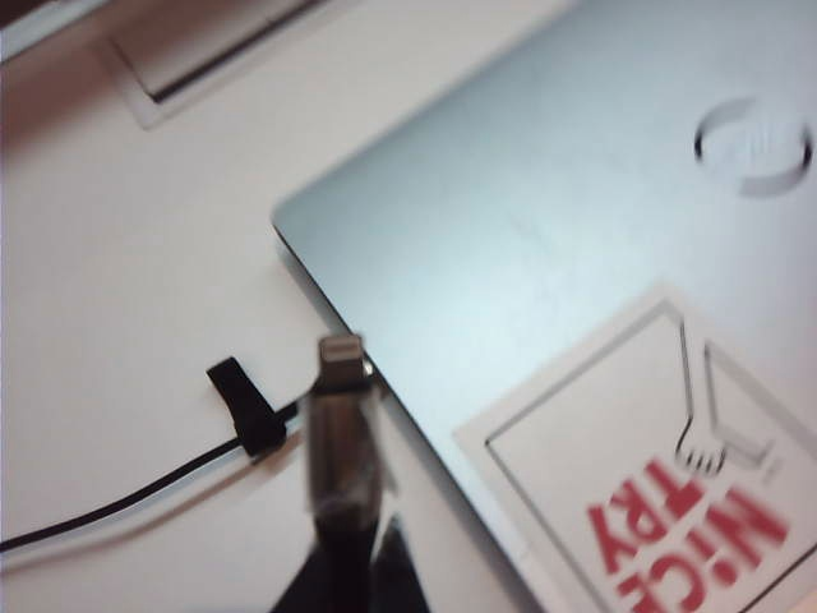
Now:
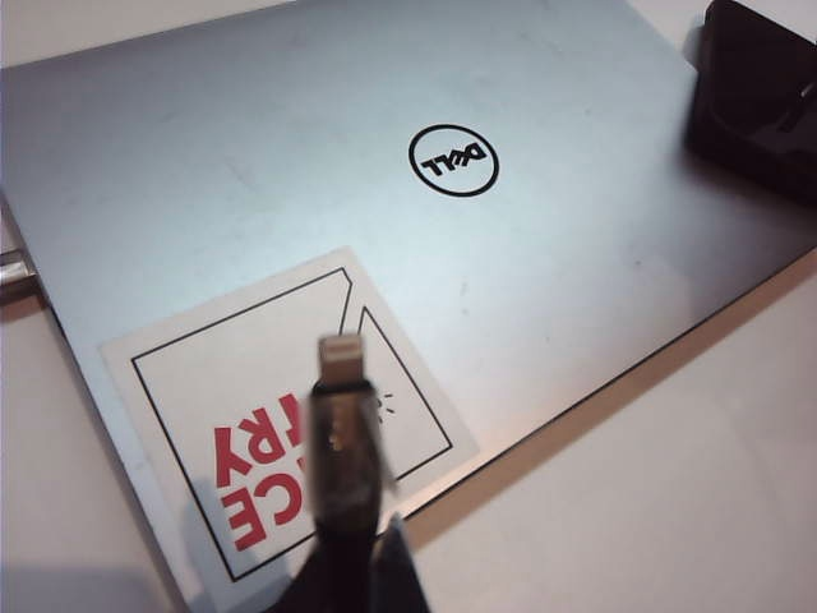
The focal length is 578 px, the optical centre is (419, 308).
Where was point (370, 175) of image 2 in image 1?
[662, 194]
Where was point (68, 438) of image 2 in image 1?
[437, 527]
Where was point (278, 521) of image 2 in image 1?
[686, 609]
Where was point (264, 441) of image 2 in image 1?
[643, 517]
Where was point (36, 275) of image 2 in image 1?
[375, 370]
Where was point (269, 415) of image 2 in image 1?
[640, 487]
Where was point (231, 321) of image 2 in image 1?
[565, 387]
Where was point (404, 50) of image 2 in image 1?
[653, 47]
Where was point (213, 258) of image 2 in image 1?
[527, 324]
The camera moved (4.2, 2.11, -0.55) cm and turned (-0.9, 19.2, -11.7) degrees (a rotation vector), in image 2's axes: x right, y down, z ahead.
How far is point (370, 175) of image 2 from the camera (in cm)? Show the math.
In image 1: (662, 194)
Lens distortion: small
Corrected for the turn = (662, 194) rotated by (0.9, -19.2, 11.7) degrees = (474, 223)
Shift in x = 474 - 370 = 104 px
Pixels from centre = 474 - 419 = 55 px
Depth = (focal length * move right - pixels from centre * move ahead) / shift = (578 * 4.2 - 55 * (-0.55)) / 104 = (2427.6 - (-30.25)) / 104 = 2457.85 / 104 = 23.6 cm
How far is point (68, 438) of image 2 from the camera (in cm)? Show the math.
In image 1: (437, 527)
Lens distortion: small
Corrected for the turn = (437, 527) rotated by (0.9, -19.2, 11.7) degrees = (192, 508)
Shift in x = 192 - 68 = 124 px
Pixels from centre = 192 - 419 = -227 px
Depth = (focal length * move right - pixels from centre * move ahead) / shift = (578 * 4.2 - (-227) * (-0.55)) / 124 = (2427.6 - 124.85) / 124 = 2302.75 / 124 = 18.6 cm
